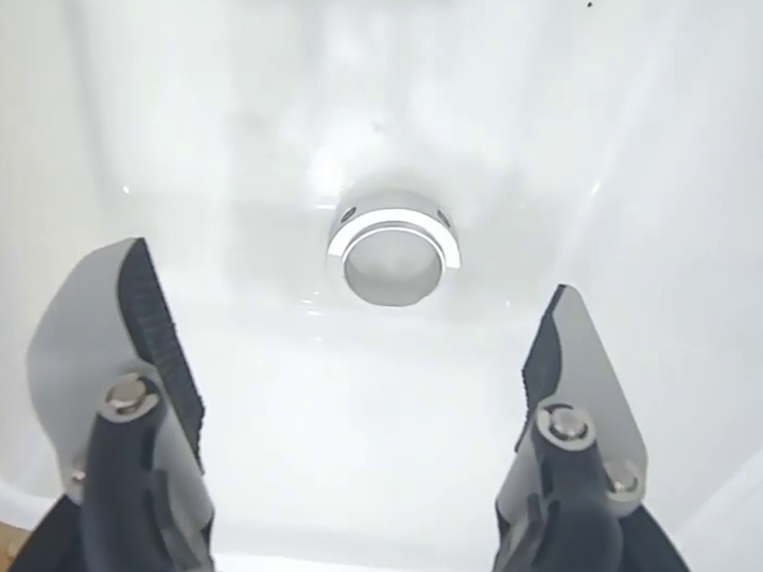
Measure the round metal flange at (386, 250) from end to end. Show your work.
Actual span ≈ 4.5 cm
Edge pixels: (334, 268), (452, 229)
Span in the image = √((452 − 334)² + (268 − 229)²) = 124 px
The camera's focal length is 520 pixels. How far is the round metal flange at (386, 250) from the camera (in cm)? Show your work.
Depth = focal length × actual span ÷ span in the image = 520 × 4.5 ÷ 124 = 18.9 cm
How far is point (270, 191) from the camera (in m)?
0.187
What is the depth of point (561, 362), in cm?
10.2
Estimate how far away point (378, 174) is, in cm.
18.0
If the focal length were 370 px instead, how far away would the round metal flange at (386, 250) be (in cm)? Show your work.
Depth = focal length × actual span ÷ span in the image = 370 × 4.5 ÷ 124 = 13.4 cm
